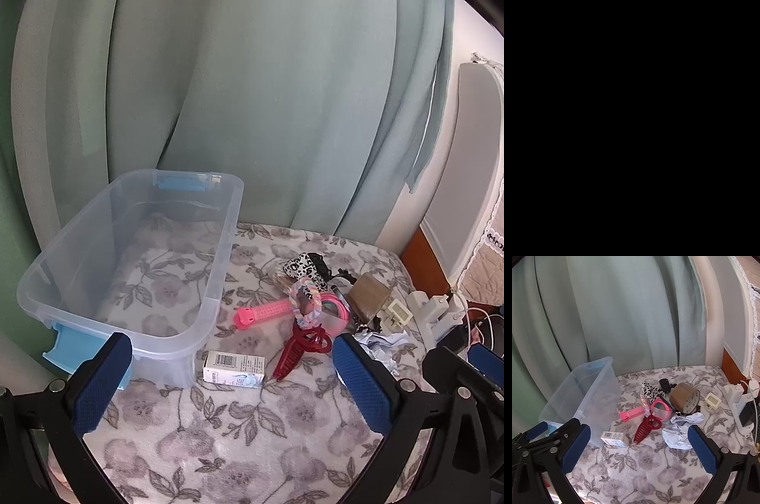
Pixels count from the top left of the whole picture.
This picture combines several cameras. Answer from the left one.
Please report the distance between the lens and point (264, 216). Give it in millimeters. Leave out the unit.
516
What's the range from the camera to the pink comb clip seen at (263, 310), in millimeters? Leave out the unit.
343
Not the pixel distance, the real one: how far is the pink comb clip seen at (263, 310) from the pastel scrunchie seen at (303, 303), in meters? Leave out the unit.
0.062
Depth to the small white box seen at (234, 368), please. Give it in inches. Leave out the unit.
9.7
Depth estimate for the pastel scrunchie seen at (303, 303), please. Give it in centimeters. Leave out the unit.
32.2
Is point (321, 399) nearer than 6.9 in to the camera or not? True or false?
False
